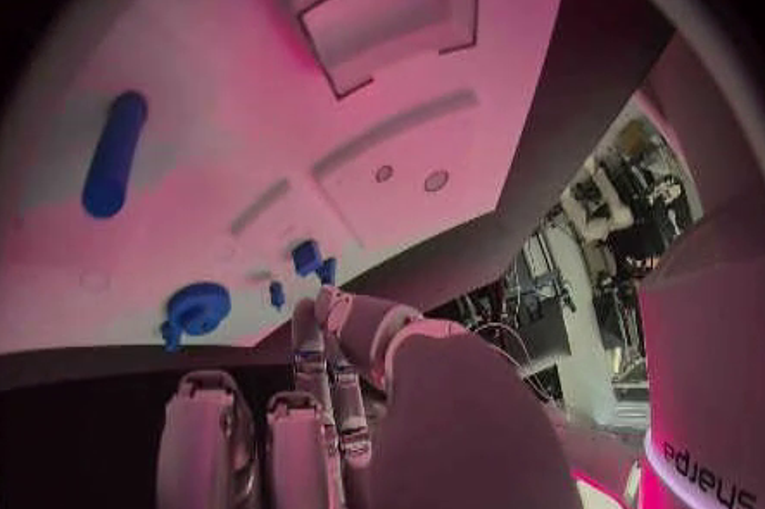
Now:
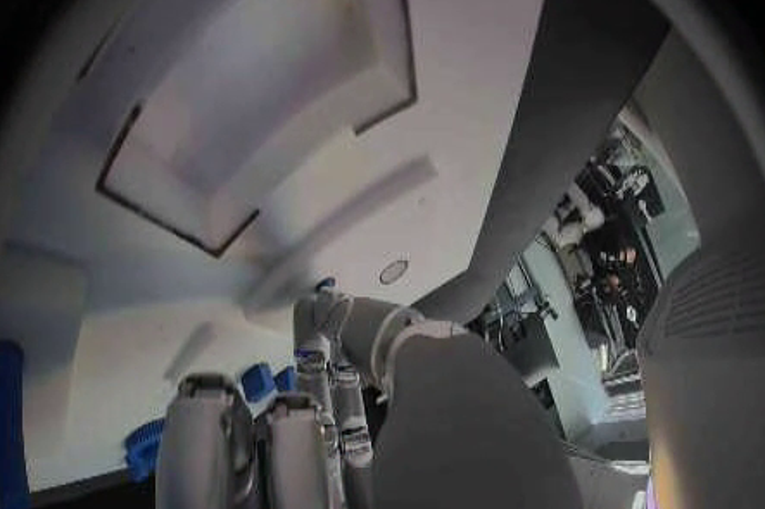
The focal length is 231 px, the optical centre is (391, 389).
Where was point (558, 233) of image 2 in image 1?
[585, 226]
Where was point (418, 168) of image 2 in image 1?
[465, 98]
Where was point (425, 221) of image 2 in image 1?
[465, 145]
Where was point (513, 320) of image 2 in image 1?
[531, 300]
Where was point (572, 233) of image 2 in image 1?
[599, 229]
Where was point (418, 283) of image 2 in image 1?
[455, 204]
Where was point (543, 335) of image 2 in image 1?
[558, 320]
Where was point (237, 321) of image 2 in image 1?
[305, 187]
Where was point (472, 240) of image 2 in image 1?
[501, 180]
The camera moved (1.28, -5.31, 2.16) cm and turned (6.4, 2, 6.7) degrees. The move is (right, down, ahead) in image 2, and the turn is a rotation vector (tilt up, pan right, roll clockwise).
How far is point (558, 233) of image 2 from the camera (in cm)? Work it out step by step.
In image 1: (585, 226)
Lens distortion: too large to triangulate
Estimated depth ≈ 180.7 cm
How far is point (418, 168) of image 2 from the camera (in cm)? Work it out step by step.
In image 1: (465, 98)
Lens distortion: too large to triangulate
Estimated depth ≈ 8.7 cm
